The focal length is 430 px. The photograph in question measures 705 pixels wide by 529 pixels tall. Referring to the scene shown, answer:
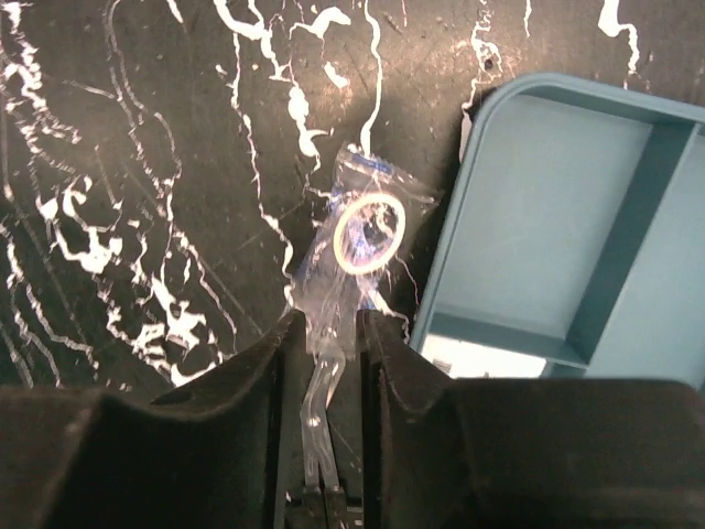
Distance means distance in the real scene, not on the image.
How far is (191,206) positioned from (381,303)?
0.099 m

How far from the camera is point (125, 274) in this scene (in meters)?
0.210

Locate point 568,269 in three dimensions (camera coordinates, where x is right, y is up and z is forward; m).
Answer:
(0.098, 0.000, 0.197)

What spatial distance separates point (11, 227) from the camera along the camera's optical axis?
0.673 ft

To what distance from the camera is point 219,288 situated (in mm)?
210

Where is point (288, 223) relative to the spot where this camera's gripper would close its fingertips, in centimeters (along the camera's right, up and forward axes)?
(-2.2, 3.7, 4.9)

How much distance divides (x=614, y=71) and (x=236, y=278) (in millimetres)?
185

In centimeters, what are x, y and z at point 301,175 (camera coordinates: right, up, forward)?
(-2.3, 4.1, 19.1)

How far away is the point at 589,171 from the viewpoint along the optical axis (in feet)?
0.600

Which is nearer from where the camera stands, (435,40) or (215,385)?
(215,385)

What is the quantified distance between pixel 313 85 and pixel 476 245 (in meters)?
0.099

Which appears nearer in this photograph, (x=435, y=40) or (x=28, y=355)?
(x=435, y=40)

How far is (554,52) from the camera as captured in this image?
17.0cm

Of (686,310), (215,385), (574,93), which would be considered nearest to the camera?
(215,385)

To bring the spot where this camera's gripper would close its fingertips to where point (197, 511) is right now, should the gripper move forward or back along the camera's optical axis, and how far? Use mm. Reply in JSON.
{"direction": "back", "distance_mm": 99}

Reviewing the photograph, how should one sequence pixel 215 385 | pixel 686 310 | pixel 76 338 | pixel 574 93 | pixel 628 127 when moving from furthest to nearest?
pixel 76 338 > pixel 686 310 > pixel 628 127 > pixel 574 93 > pixel 215 385

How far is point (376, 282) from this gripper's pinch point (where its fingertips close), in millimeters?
60

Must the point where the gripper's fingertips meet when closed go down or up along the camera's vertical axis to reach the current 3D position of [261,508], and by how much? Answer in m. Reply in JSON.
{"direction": "down", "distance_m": 0.025}

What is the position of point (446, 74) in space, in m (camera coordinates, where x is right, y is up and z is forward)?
(0.038, 0.079, 0.175)

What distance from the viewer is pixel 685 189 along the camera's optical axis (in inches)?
7.22

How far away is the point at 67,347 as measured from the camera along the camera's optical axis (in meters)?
0.225

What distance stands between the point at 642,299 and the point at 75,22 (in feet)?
0.902

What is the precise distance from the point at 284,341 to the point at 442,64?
0.430 feet

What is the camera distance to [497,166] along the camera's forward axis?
0.607 feet

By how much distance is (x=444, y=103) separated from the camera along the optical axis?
0.179 metres

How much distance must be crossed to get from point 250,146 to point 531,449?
180mm
